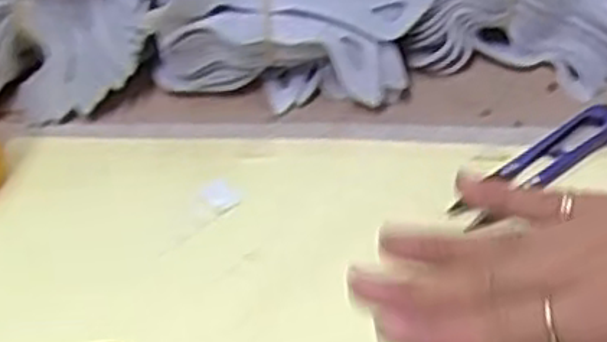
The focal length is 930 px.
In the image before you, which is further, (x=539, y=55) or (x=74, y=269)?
(x=539, y=55)

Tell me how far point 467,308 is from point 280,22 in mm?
194

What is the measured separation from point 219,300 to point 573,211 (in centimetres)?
14.9

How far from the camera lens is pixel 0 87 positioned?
0.479 metres

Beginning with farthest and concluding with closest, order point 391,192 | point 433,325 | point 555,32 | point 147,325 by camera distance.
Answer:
point 555,32 > point 391,192 > point 147,325 > point 433,325

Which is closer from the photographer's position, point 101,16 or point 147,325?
point 147,325

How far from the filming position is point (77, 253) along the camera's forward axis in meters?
0.410

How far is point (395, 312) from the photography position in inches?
12.61

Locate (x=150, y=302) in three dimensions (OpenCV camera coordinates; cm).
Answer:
(-6.2, 5.4, 38.8)

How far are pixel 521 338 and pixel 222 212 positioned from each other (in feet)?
0.545

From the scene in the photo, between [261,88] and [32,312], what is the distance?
0.159 metres

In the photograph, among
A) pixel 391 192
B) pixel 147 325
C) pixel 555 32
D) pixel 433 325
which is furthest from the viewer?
pixel 555 32

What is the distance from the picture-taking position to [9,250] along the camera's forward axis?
41.3 centimetres

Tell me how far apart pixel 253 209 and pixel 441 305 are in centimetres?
12.8

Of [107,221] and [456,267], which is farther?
[107,221]

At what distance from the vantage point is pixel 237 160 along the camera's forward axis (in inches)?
17.62

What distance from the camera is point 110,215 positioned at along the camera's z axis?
0.428 m

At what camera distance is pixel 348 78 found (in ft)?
1.505

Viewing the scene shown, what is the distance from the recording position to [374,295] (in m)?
0.327

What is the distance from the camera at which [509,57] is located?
482mm

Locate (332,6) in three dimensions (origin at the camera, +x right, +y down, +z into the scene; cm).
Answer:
(1.4, -8.1, 45.8)

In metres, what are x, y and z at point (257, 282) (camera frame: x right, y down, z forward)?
(-0.019, 0.047, 0.394)

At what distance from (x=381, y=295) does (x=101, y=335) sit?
122 millimetres
